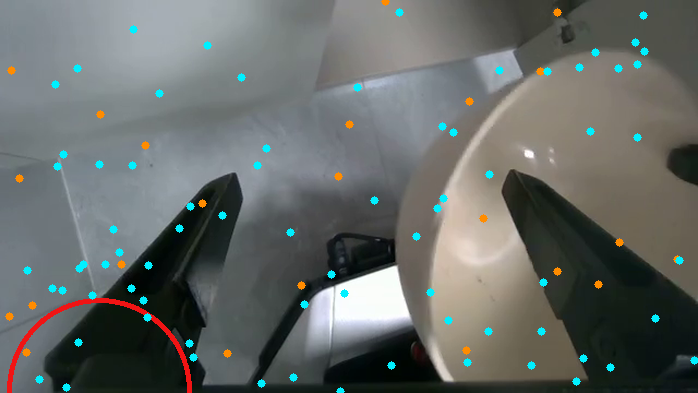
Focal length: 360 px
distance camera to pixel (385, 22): 0.561 metres
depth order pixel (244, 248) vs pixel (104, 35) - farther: Pixel (244, 248)
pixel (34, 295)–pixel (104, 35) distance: 0.427 metres
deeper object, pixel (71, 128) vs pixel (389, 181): Pixel (389, 181)
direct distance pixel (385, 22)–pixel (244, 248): 0.450 metres
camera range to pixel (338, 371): 0.447 metres
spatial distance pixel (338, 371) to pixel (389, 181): 0.366 metres
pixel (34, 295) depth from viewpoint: 0.467 metres
